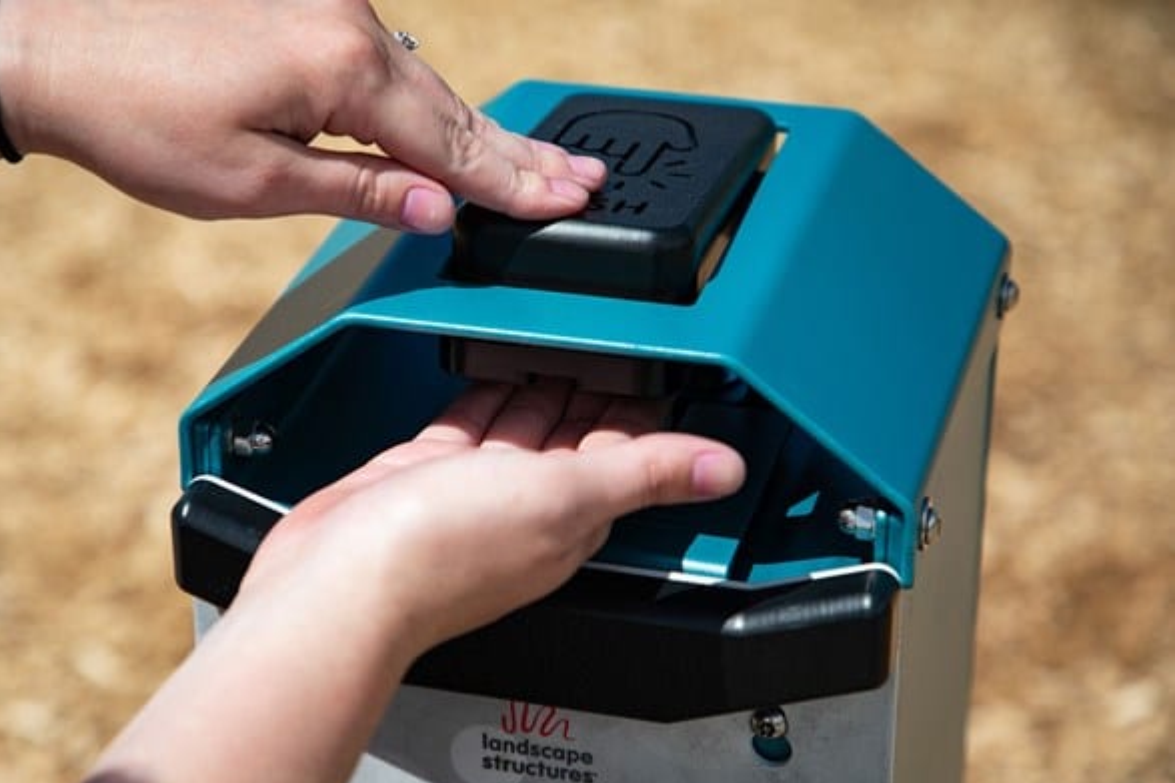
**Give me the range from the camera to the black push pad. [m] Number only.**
1.001

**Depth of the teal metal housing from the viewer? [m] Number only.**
0.970

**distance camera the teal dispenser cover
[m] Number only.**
0.966

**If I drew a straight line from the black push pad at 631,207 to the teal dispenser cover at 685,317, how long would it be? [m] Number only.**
0.056

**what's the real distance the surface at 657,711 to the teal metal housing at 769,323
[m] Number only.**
0.139

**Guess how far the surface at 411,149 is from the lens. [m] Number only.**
1.004

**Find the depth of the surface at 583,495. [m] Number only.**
0.923

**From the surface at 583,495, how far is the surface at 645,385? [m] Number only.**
0.074

